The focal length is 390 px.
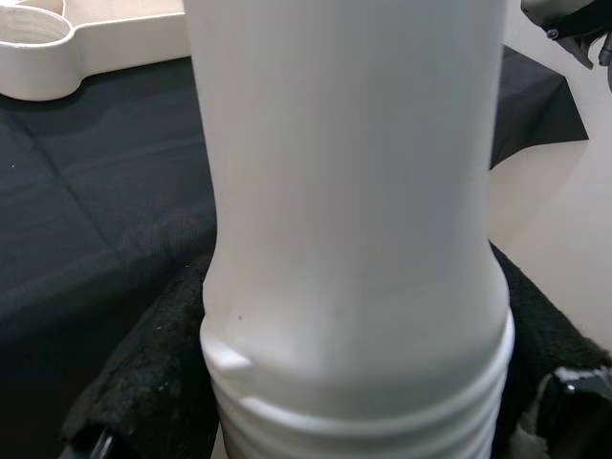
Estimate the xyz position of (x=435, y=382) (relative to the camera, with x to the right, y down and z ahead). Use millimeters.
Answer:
(18, 21, 55)

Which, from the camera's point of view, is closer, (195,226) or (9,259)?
(9,259)

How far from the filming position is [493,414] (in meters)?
0.062

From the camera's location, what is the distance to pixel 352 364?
0.177 ft

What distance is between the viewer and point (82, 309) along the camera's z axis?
0.597ft

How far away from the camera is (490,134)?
0.215ft

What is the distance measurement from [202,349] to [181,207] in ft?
0.544

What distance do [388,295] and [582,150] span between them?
2.437 feet

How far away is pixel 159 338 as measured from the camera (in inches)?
2.38

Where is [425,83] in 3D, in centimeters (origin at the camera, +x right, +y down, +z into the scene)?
(1.6, -2.0, 5.4)

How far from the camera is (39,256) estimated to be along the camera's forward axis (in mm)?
176

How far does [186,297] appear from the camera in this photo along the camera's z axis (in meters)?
0.068

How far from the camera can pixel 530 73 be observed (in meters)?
0.535

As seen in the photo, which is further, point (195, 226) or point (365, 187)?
point (195, 226)

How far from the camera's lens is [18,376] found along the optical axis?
0.175 metres

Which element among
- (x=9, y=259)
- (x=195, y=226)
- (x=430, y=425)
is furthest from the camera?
(x=195, y=226)

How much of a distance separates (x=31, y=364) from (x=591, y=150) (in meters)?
0.768

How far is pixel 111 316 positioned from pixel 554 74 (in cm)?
63.9

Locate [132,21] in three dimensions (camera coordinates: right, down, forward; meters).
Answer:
(-0.134, -0.159, 0.293)

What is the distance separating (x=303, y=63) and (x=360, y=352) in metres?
0.040

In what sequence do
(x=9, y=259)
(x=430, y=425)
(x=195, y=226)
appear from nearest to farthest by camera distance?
(x=430, y=425)
(x=9, y=259)
(x=195, y=226)

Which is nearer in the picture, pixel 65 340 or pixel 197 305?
pixel 197 305

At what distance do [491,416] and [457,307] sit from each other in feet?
0.066
